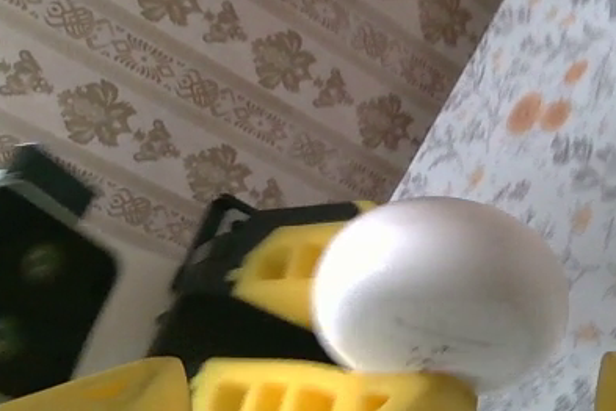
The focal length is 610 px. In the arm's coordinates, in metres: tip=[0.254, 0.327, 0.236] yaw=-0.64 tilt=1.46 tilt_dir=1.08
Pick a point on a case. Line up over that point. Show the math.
Case: pixel (439, 297)
Where the gripper would land: below the image
Offset right in the image ≈ 0.008 m
Offset up in the image ≈ 0.014 m
Image right, in the arm's axes = (cos(yaw), sin(yaw)) = (cos(-0.64), sin(-0.64)) = (0.802, -0.597)
Image up, in the arm's axes = (-sin(yaw), cos(yaw)) = (0.597, 0.802)
Move = offset right × image right + offset up × image up = 0.008 × (0.802, -0.597) + 0.014 × (0.597, 0.802) = (0.015, 0.006) m
Target = tip + move = (0.254, 0.327) + (0.015, 0.006) = (0.269, 0.333) m
Distance to move = √(0.015² + 0.006²) = 0.016 m
Already lined up (within 0.02 m)? 0.016 < 0.02, so yes
